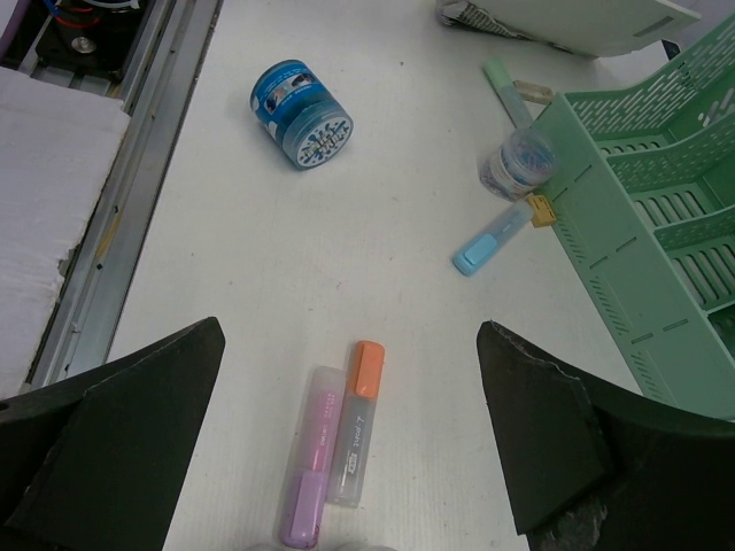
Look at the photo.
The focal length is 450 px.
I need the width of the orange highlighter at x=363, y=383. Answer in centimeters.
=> About 2.2 centimeters.
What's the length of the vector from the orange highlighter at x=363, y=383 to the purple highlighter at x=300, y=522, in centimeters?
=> Around 9.9 centimeters.
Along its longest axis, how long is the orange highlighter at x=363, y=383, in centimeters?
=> I'd say 11.4 centimeters.
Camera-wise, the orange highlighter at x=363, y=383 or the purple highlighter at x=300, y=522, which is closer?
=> Should be the purple highlighter.
